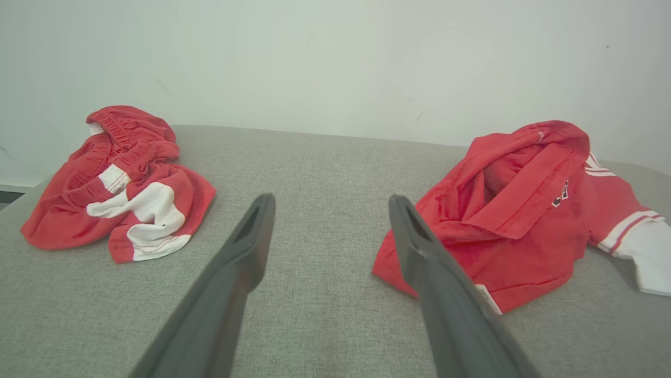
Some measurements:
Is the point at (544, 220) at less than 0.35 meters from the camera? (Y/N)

Y

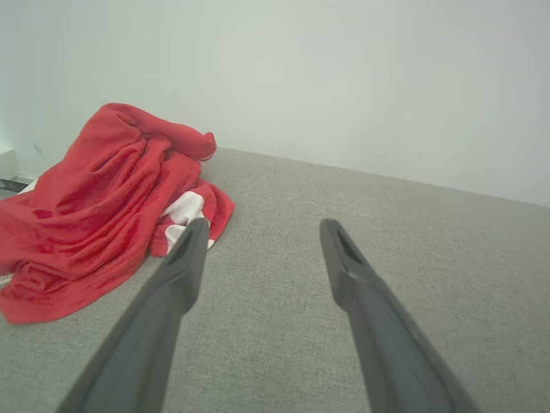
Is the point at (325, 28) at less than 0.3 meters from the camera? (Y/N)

N

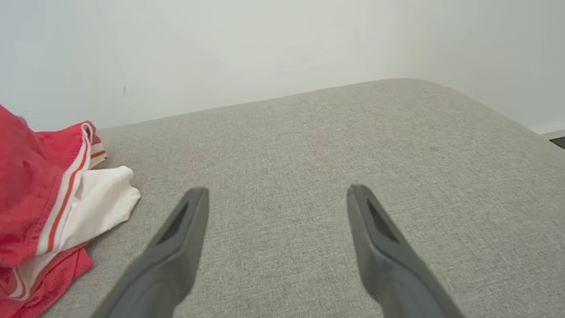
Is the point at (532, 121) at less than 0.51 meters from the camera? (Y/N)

N

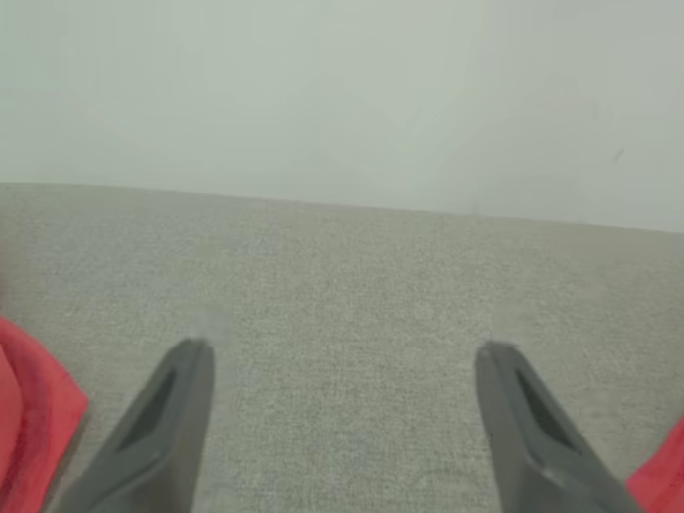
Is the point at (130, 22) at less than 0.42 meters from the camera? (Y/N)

N

